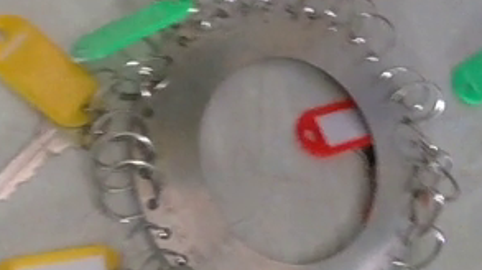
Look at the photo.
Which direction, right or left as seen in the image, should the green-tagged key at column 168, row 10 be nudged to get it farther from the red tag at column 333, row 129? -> left
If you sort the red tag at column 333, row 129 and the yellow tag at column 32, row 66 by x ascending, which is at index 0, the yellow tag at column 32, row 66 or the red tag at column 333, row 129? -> the yellow tag
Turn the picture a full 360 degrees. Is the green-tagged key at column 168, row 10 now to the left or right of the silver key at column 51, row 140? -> right
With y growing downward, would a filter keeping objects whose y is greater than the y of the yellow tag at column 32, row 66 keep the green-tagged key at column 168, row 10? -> no
